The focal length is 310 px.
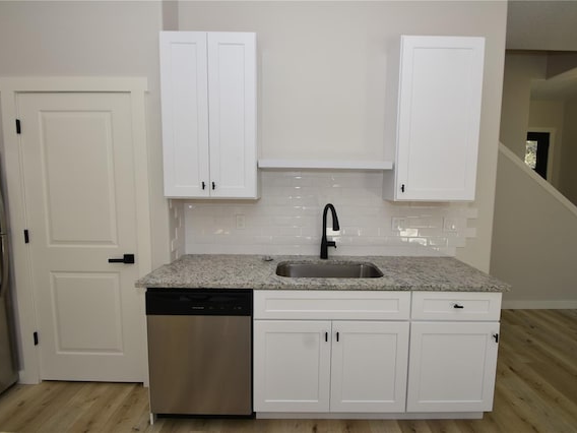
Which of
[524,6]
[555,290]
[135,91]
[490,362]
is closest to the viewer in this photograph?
[490,362]

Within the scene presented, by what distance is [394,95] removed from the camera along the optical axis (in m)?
2.10

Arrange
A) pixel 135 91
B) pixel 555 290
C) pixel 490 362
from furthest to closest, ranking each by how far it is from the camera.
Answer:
pixel 555 290 → pixel 135 91 → pixel 490 362

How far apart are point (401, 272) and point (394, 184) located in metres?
0.58

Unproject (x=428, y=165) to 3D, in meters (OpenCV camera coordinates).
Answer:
(0.91, -0.34, 1.98)

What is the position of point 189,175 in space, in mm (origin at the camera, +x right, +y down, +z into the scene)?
(-633, -264, 2011)

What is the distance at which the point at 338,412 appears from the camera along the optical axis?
184cm

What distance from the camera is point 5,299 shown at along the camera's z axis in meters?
2.20

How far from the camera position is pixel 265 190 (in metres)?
2.37

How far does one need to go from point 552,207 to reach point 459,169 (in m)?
2.37

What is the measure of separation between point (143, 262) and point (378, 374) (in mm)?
1687

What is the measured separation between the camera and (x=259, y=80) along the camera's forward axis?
89.3 inches

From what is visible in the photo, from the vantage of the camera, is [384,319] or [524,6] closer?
[384,319]

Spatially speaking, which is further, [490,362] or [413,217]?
[413,217]

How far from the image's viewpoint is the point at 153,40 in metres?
2.04

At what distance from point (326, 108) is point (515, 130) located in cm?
369

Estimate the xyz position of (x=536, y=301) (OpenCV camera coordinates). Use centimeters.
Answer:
(291, 99, 348)

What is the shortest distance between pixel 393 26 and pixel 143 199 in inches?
85.1

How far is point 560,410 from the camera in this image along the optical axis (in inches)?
75.7

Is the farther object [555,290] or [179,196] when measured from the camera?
[555,290]

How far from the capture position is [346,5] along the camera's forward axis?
7.24ft

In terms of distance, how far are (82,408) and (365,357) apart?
1847 millimetres

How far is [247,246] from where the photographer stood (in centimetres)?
242
